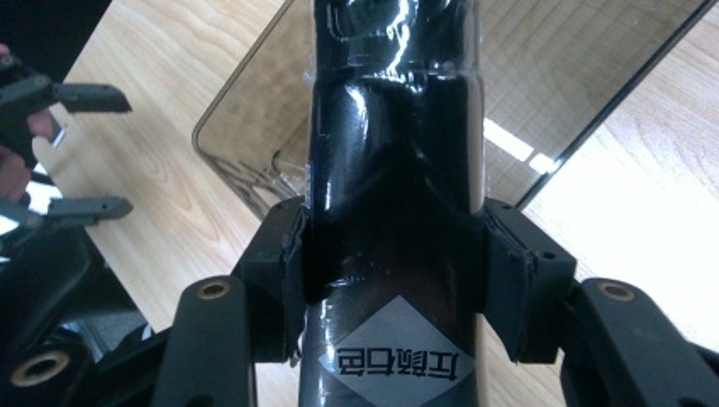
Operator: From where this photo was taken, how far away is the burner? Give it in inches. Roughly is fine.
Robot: not found
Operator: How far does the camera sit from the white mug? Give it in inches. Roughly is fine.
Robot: can't see any white mug
Operator: Is the point at [209, 192] farther from the camera than the point at [504, 89]?
Robot: yes
Operator: Which is farther away in this picture, the black bottle or the point at [518, 117]?
Robot: the point at [518, 117]
